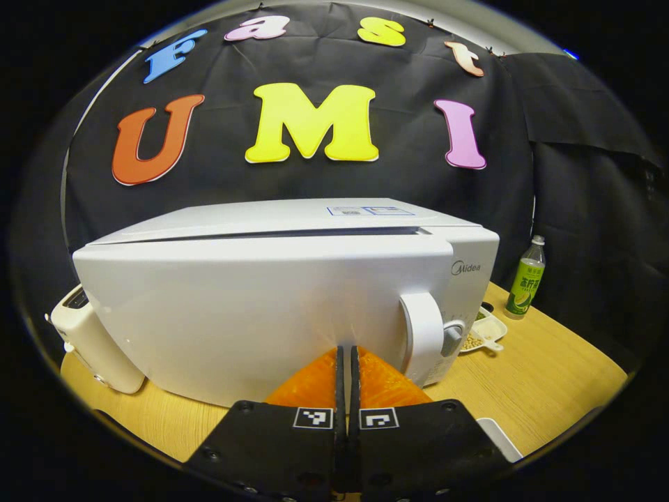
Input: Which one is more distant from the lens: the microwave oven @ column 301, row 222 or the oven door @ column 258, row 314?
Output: The microwave oven
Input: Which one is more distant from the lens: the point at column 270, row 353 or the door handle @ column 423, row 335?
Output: The point at column 270, row 353
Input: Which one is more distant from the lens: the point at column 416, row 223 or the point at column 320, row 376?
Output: The point at column 416, row 223
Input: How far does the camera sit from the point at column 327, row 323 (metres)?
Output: 0.128 m
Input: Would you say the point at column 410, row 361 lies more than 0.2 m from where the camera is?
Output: No
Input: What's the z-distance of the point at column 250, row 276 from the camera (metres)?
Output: 0.112 m
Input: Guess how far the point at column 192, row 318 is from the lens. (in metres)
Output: 0.118 m
